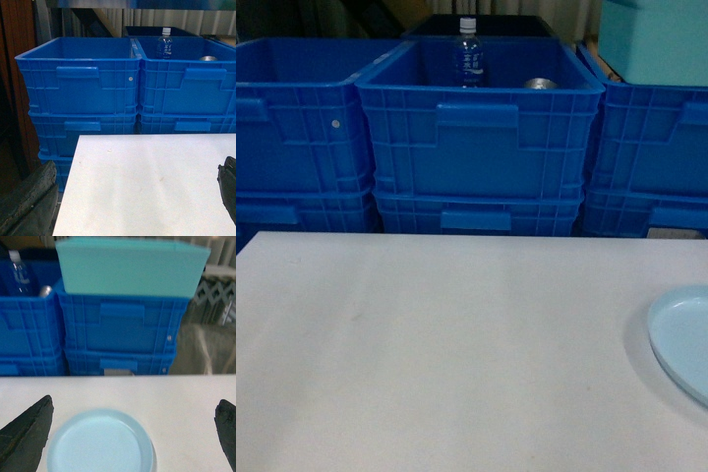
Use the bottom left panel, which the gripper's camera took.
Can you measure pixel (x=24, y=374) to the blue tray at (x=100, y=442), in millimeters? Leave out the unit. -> 294
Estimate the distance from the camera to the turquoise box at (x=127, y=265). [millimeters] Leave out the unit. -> 412
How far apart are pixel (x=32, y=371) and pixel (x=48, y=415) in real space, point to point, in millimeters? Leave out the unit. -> 478
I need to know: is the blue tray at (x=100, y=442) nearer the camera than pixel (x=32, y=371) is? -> Yes.
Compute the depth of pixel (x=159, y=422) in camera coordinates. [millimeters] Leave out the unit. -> 416
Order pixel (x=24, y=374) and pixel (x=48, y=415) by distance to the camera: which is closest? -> pixel (x=48, y=415)
